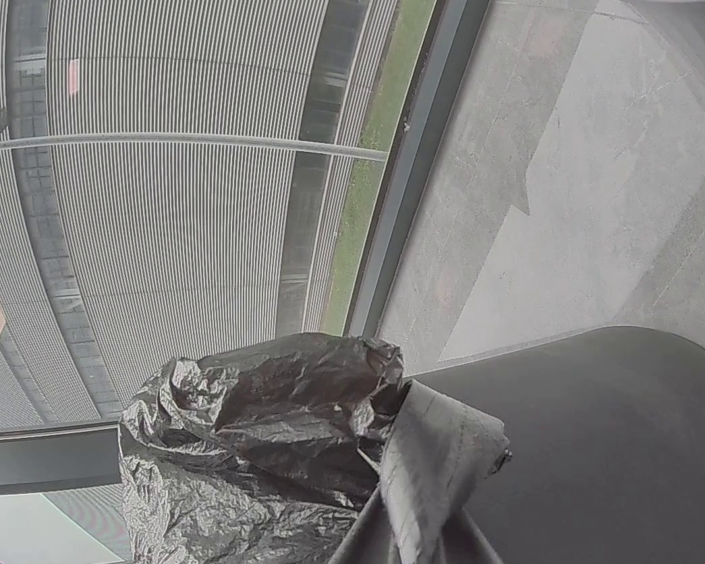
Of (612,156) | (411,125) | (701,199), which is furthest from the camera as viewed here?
(411,125)

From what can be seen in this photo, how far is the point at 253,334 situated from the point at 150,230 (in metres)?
0.380

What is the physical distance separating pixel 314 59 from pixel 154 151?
12.67 inches

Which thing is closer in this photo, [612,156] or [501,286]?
[612,156]

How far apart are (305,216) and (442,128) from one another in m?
0.341

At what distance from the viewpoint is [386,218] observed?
797 mm

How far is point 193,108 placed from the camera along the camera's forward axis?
1.835ft

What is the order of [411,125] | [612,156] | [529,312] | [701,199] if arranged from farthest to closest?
[411,125]
[529,312]
[612,156]
[701,199]

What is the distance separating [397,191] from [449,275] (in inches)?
8.61

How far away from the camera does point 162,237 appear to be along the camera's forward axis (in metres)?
0.669

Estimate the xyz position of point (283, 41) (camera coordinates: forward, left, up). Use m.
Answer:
(0.538, 0.128, 0.409)

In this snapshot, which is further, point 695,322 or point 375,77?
point 375,77

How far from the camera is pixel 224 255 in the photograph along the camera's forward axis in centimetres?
74.3

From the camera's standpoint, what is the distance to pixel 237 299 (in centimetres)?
82.7

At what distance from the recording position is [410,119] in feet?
2.234

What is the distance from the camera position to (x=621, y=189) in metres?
0.347

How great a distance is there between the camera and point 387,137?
718mm

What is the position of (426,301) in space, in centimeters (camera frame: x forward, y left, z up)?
(74.9, -15.9, -4.3)

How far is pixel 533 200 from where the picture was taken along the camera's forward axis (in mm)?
475

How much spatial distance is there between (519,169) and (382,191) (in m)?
0.346

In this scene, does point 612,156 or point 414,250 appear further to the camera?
point 414,250

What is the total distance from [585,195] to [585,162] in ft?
0.150

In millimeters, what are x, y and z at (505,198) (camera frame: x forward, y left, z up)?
(527, -245, 139)
